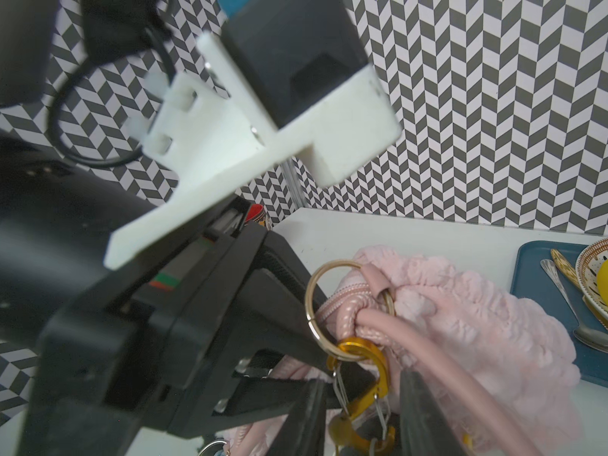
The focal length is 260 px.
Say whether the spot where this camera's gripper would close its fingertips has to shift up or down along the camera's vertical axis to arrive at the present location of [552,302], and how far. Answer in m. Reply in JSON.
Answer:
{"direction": "down", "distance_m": 0.036}

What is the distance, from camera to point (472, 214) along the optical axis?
46.6 cm

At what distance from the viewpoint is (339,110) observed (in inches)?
2.50

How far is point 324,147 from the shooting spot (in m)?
0.067

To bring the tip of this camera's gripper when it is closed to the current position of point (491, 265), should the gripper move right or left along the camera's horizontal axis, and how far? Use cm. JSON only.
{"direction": "right", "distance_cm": 28.5}

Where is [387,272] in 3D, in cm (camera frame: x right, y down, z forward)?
(3.7, 1.8, 10.8)

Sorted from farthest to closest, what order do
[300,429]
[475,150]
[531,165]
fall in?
[475,150], [531,165], [300,429]

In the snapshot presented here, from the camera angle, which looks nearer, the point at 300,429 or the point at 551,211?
the point at 300,429

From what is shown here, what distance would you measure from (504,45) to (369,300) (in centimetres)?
43.3

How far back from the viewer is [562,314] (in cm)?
26.9

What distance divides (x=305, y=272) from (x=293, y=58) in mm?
85

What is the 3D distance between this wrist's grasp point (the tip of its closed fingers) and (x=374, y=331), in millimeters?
19

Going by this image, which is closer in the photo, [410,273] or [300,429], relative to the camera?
[300,429]

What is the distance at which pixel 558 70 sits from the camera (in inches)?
11.80

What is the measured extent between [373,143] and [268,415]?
111 millimetres

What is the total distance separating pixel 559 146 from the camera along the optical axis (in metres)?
0.330

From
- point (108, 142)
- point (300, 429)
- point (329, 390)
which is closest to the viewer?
point (300, 429)

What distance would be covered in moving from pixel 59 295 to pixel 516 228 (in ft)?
1.872

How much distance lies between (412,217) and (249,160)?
1.858 feet

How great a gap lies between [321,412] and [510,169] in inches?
19.25

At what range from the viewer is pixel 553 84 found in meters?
0.309

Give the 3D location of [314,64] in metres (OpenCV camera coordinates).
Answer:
(0.003, -0.037, 0.062)

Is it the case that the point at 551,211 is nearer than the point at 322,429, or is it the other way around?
the point at 322,429

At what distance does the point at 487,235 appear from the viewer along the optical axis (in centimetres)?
43.1

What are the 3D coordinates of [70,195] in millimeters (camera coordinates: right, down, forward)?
(-67, -9, 85)

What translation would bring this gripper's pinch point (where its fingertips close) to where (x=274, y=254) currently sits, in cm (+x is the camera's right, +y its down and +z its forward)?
(-3.0, -4.2, 2.3)

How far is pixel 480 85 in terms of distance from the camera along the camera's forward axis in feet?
1.200
